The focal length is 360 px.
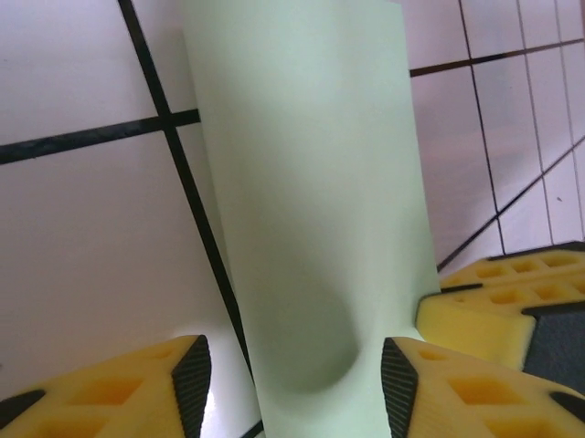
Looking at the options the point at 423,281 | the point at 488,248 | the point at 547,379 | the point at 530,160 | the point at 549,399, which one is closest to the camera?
the point at 549,399

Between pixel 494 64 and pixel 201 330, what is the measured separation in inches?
10.01

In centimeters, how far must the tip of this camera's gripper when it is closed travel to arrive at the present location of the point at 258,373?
2.6

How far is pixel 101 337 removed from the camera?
8.9 centimetres

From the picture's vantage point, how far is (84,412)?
58 millimetres

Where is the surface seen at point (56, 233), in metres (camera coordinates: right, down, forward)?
(-0.055, 0.003, 0.083)

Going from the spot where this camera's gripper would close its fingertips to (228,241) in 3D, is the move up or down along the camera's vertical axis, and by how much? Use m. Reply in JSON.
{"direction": "up", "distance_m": 0.028}

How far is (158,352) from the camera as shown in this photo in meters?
0.080

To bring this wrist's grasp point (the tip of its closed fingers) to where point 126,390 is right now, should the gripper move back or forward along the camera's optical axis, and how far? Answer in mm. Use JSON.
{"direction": "back", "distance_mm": 22}

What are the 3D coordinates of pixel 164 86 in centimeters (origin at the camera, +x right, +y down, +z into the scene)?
(-3.5, -3.8, 10.0)

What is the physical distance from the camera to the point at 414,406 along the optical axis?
7.1 centimetres

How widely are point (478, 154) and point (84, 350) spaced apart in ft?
0.747

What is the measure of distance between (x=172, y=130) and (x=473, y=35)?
0.210 metres

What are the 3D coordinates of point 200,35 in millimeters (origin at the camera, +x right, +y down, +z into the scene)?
(-24, -50, 96)

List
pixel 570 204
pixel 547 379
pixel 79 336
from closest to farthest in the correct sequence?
1. pixel 79 336
2. pixel 547 379
3. pixel 570 204

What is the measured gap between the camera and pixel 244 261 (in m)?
0.106

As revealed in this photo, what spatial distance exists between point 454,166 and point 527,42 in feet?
0.541

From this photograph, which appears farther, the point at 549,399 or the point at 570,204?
the point at 570,204

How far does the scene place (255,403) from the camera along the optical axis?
0.384 ft

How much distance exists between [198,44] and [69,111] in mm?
37

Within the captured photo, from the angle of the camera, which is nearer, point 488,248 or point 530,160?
point 488,248

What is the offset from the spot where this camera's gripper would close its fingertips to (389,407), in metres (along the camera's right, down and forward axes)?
(0.023, 0.011, -0.006)

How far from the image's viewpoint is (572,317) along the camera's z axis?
10.2cm

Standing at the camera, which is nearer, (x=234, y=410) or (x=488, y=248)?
(x=234, y=410)

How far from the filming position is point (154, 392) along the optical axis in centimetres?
6.3

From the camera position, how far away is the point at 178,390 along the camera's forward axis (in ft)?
0.235
